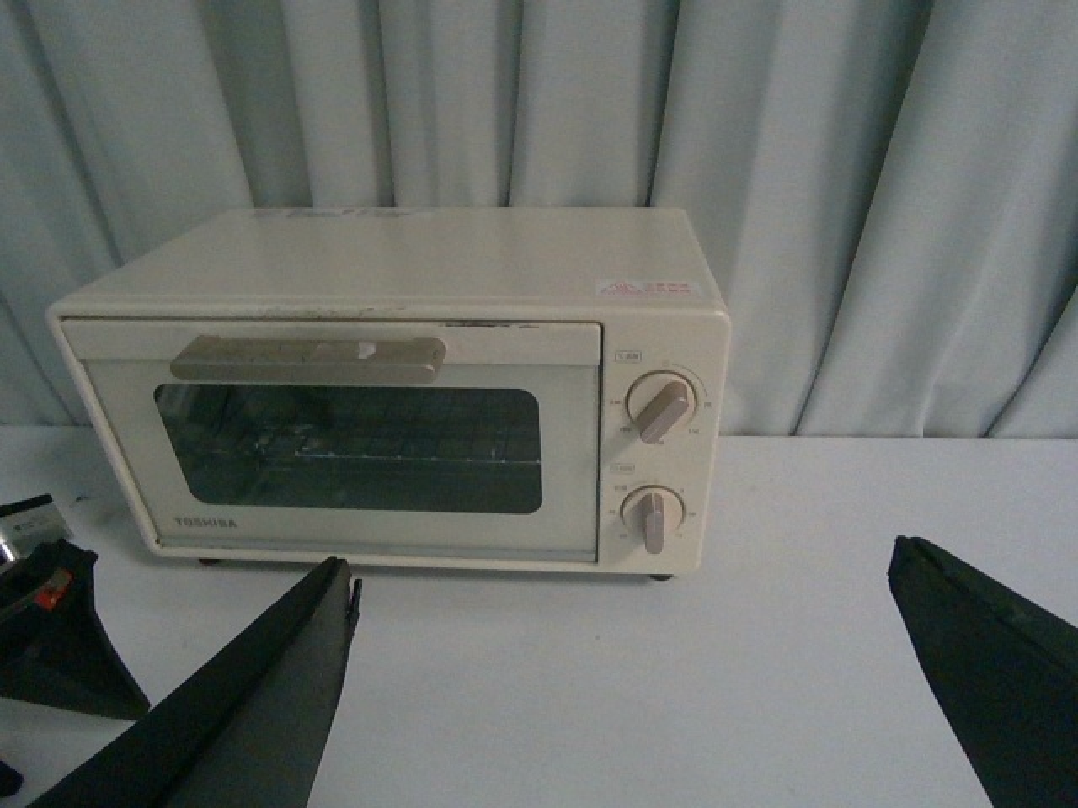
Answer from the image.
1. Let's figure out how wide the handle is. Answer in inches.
0.9 inches
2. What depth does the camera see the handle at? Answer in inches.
12.9 inches
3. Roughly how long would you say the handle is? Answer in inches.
5.3 inches
